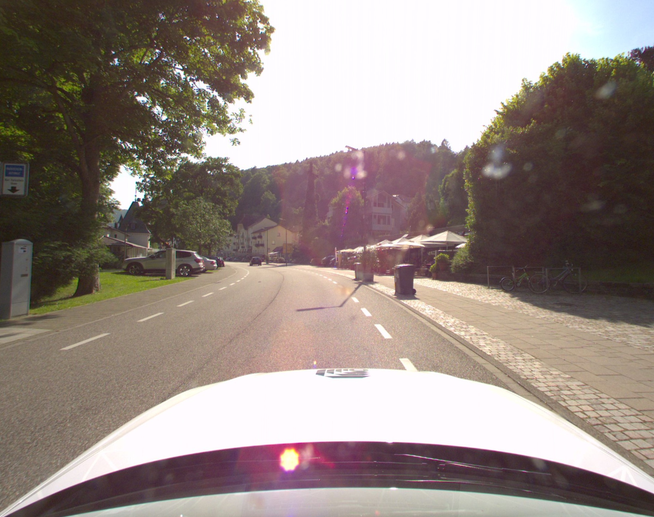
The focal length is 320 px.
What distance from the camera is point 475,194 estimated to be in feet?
49.4

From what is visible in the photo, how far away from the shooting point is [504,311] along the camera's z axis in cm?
767

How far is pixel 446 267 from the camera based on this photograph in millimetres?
17317

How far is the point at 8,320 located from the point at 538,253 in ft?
56.8

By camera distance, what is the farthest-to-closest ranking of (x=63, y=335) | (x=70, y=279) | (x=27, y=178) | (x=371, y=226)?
1. (x=371, y=226)
2. (x=70, y=279)
3. (x=27, y=178)
4. (x=63, y=335)

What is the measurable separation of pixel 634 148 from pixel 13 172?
19.5 metres

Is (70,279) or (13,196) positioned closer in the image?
(13,196)

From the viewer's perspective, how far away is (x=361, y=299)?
33.1 feet

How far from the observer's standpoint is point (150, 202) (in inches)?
2577

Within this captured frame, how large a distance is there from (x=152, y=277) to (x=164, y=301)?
9.83 metres

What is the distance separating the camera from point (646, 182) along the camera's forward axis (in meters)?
11.4

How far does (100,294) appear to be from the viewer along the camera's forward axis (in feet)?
40.0

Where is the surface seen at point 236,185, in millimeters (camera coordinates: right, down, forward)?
(-16248, -13135, 58297)

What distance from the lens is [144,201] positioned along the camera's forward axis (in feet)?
212

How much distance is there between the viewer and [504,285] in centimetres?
1144

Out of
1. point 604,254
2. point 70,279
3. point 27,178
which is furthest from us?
point 604,254

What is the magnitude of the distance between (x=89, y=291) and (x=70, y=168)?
4.83 metres

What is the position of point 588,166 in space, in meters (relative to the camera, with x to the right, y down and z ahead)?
(10.64, -3.70, 12.53)

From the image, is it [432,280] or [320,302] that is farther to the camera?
[432,280]

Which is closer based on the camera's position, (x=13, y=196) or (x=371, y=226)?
(x=13, y=196)

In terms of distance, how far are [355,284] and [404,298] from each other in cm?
505

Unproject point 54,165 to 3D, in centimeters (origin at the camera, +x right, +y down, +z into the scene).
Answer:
(-788, -269, 950)

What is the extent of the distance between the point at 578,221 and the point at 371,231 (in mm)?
47674
